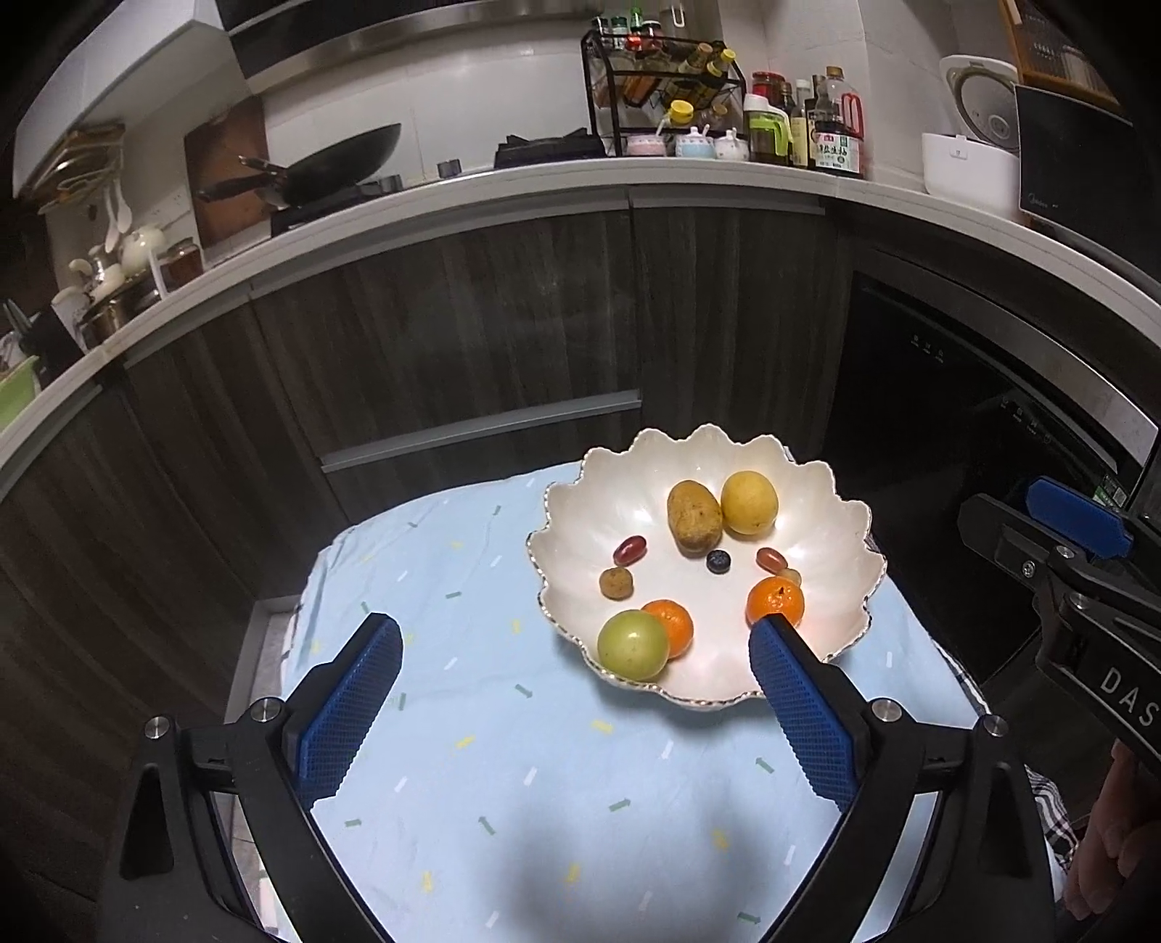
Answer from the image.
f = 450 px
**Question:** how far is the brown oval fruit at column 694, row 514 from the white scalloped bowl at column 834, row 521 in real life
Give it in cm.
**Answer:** About 13.0 centimeters, straight-line.

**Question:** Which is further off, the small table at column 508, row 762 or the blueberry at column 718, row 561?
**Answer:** The blueberry is further.

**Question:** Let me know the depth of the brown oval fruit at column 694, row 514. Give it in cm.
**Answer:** Depth: 38.1 centimeters.

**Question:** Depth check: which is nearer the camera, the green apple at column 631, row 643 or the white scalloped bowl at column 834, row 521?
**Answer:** Looks like the green apple.

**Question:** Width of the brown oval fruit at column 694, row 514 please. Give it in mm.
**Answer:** The brown oval fruit at column 694, row 514: about 51 millimeters.

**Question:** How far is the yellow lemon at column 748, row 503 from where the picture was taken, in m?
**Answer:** 0.369 meters or so.

